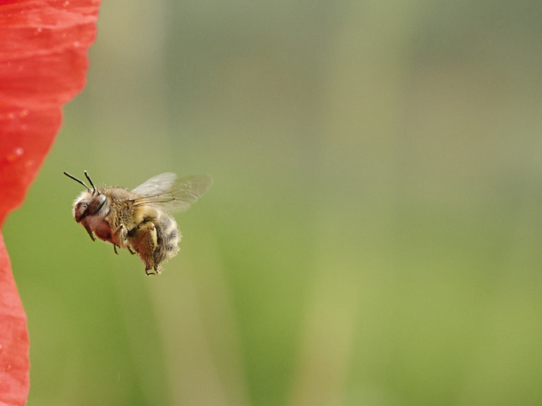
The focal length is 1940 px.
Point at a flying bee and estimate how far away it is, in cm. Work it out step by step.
Pixel: (138, 215)
Endpoints: (73, 216), (202, 194)
Span in pixels = sqrt((202 - 73)^2 + (216 - 194)^2) = 131 px
Real span: about 1.6 cm
Depth = focal length * real span / span in pixels = 1940 * 1.6 / 131 = 23.7 cm
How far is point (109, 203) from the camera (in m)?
0.233
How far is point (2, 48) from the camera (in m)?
0.174
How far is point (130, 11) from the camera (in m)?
0.314
